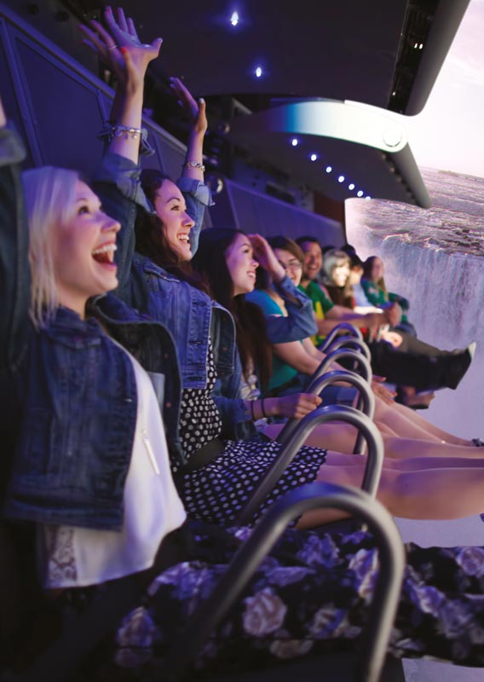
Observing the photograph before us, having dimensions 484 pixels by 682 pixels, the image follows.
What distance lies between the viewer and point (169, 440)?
137cm

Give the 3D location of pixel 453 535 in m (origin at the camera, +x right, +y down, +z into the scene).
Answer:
(0.83, 0.77, 2.53)

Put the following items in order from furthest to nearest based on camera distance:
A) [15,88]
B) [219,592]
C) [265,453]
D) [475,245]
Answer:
1. [475,245]
2. [15,88]
3. [265,453]
4. [219,592]

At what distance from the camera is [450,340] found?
4500 mm

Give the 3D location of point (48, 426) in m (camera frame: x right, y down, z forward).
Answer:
(-0.28, 0.12, 0.91)

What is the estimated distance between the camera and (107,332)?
4.20ft

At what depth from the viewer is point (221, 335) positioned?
1861 mm

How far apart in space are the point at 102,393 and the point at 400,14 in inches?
155

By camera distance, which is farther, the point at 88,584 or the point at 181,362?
the point at 181,362

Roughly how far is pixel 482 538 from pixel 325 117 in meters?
6.35

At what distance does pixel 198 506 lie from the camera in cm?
147

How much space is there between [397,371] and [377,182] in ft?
21.2

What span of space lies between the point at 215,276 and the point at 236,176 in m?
6.13

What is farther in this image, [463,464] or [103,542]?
[463,464]

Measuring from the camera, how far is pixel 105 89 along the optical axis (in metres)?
2.93

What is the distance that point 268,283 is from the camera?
293 centimetres

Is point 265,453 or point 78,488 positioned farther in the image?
point 265,453

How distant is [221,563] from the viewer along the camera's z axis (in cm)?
109

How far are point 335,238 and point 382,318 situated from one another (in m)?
5.55

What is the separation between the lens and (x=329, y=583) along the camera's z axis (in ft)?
3.12

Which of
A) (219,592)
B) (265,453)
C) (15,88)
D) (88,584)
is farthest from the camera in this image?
(15,88)

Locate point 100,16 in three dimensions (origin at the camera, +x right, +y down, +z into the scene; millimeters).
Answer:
(-735, -1690, 3348)

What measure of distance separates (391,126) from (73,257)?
735 cm
